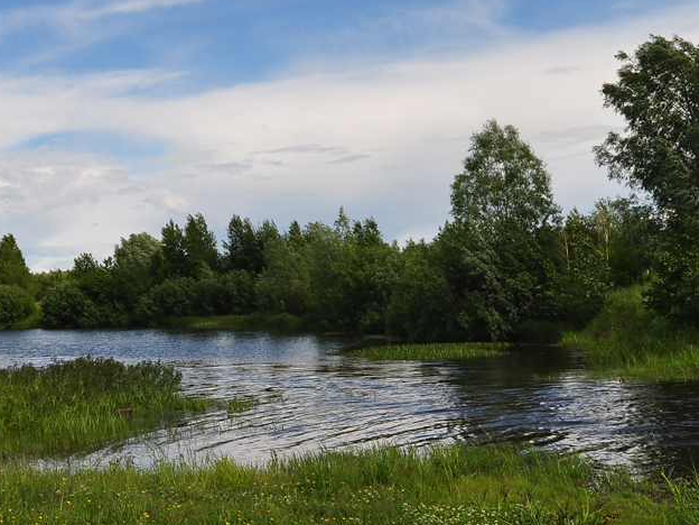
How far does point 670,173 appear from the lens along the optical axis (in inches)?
1931

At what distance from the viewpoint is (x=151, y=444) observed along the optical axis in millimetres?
21622

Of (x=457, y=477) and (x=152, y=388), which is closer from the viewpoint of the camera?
(x=457, y=477)

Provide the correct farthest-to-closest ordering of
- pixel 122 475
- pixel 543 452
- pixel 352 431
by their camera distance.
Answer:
pixel 352 431 > pixel 543 452 > pixel 122 475

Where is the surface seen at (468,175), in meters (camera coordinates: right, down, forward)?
(8.85, -6.65, 68.09)

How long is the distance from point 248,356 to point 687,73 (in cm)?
3095

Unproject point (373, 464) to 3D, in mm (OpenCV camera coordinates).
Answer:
(383, 3688, 16449)

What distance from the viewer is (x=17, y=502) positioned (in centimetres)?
1214

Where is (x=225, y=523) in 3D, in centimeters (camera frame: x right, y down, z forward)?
(-161, 333, 1132)

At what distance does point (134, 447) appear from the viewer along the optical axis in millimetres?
21328

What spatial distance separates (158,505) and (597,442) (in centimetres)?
1191

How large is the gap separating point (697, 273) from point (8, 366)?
113 ft

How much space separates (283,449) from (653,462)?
310 inches

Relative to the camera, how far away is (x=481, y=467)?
17.4 m

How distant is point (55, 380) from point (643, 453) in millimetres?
18660

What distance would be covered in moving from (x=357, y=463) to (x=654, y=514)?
5356 mm

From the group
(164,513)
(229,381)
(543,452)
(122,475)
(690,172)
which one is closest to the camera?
(164,513)

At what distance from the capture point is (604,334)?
53804 millimetres

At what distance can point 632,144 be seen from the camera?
5158 cm

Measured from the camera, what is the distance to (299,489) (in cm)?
1489

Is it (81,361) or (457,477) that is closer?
(457,477)

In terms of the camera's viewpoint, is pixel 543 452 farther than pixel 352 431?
No

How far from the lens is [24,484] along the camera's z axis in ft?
44.7
